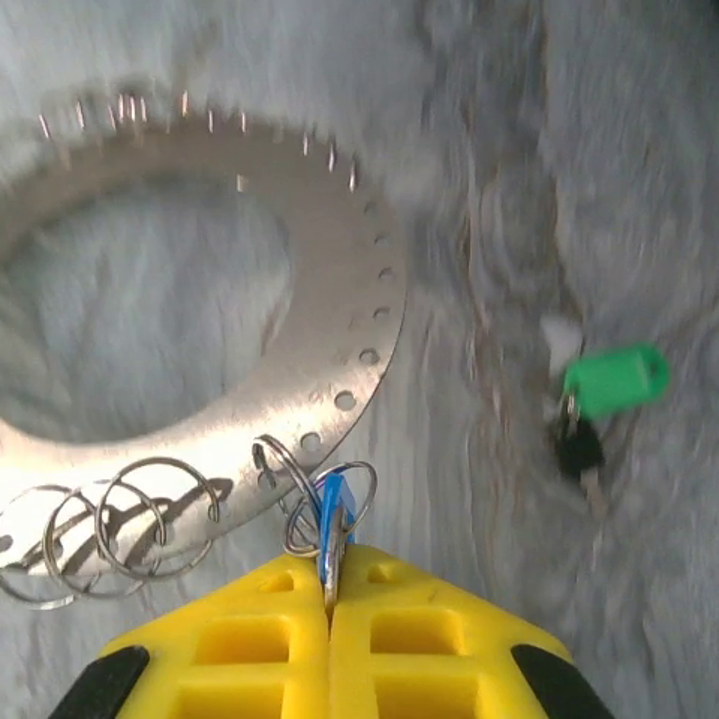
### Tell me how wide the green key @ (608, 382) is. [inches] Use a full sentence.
From the image, the width of the green key @ (608, 382) is estimated at 0.9in.

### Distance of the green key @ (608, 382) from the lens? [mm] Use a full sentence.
The green key @ (608, 382) sits 223mm from the camera.

